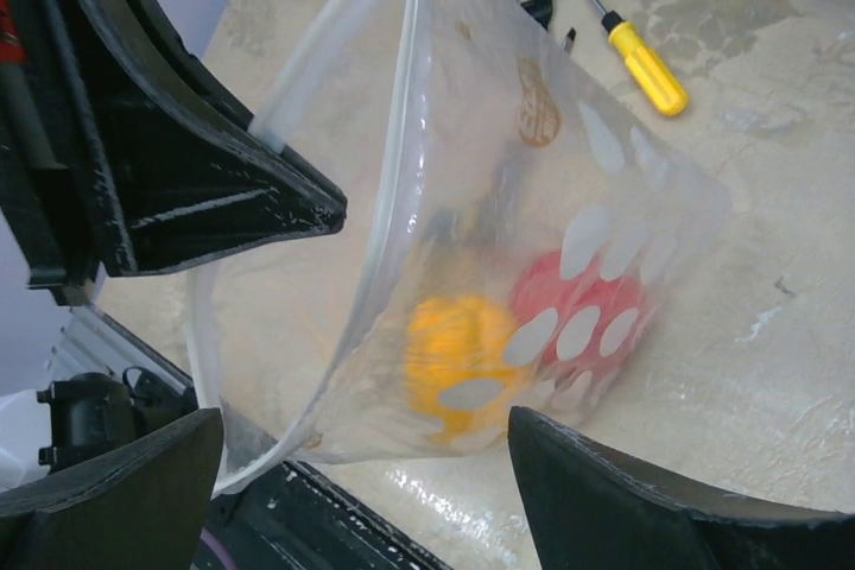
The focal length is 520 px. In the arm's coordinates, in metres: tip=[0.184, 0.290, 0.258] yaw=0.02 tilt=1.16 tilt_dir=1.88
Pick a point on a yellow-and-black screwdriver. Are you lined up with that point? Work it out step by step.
Yellow-and-black screwdriver: at (651, 74)
Going straight down, the gripper lands at: (562, 447)
Error right in the picture ≈ 0.097 m
Error up in the picture ≈ 0.243 m
Picture right, in the arm's axes = (cos(yaw), sin(yaw)) = (cos(0.02), sin(0.02)) = (1.000, 0.020)
Picture up, in the arm's axes = (-sin(yaw), cos(yaw)) = (-0.020, 1.000)
Move = error right * picture right + error up * picture up = 0.097 * (1.000, 0.020) + 0.243 * (-0.020, 1.000) = (0.092, 0.245) m
New position = tip + move = (0.184, 0.290) + (0.092, 0.245) = (0.276, 0.535) m
Distance to move = sqrt(0.092^2 + 0.245^2) = 0.262 m
Lined up (within 0.02 m)? 0.262 >= 0.02, so no
